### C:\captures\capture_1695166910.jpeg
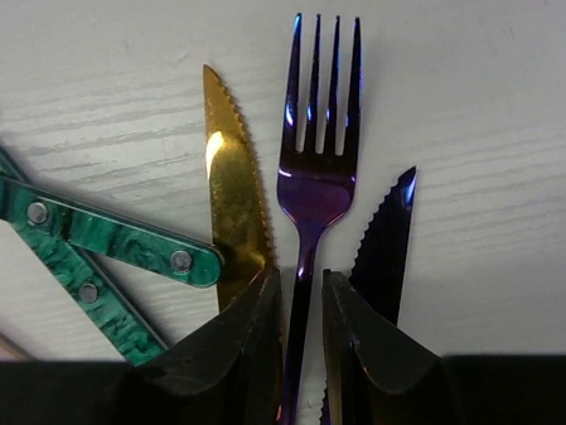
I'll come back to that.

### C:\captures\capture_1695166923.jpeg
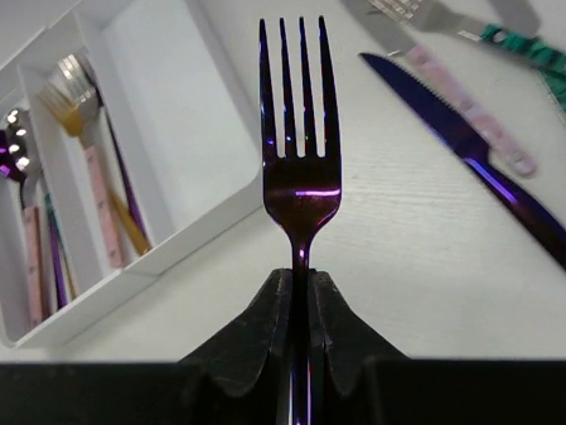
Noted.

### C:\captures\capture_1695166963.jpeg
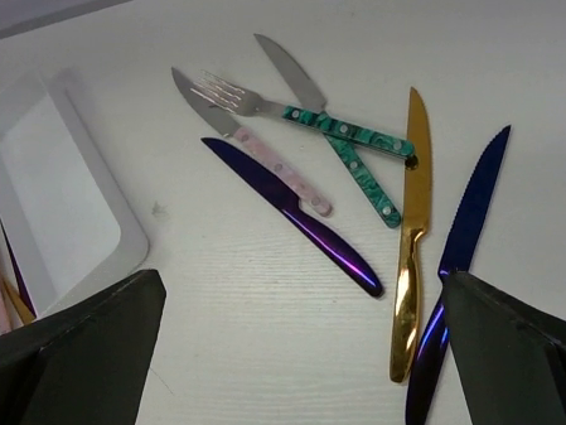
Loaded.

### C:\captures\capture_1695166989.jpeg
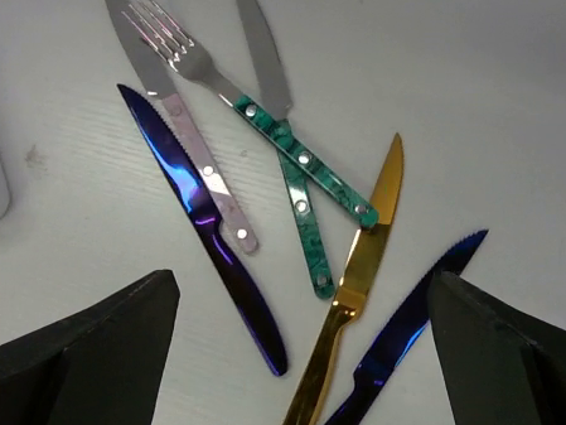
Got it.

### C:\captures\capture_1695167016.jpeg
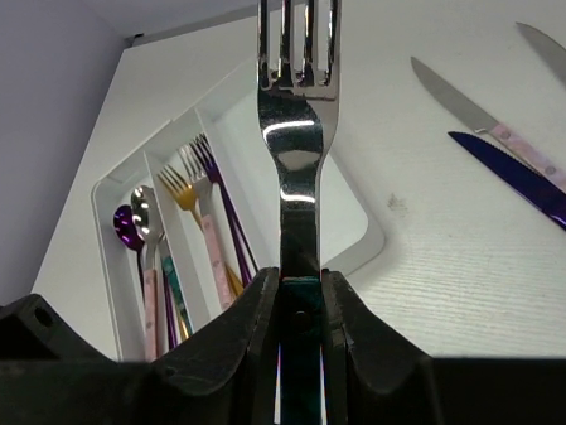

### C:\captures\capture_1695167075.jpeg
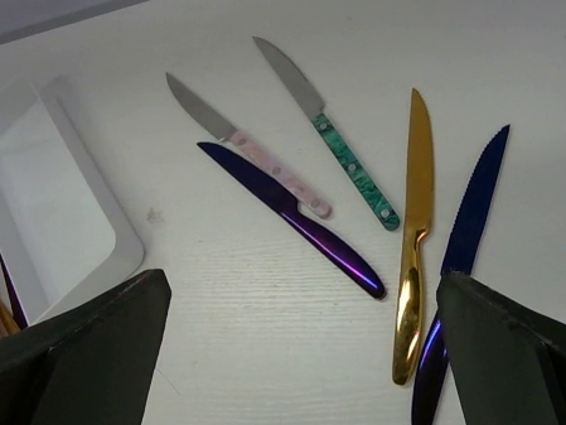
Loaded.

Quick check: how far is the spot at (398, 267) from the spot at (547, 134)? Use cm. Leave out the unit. 13.5
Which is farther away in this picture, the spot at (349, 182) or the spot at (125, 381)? spot at (349, 182)
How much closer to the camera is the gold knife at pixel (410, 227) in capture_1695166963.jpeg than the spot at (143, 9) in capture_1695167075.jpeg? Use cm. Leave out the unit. 19.9
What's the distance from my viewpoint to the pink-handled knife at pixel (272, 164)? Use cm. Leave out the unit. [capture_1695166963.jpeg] 40.1
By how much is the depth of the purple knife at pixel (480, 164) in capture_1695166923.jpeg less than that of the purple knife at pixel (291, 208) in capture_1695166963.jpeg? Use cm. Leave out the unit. 8.6
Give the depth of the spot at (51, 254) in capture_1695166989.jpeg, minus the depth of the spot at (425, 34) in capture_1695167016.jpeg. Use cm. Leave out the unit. -14.9
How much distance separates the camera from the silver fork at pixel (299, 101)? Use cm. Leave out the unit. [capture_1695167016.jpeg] 14.9
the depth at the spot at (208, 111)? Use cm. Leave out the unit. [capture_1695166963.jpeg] 45.3
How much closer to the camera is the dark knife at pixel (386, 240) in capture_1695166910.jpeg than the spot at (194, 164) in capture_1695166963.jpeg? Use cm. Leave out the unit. 29.5
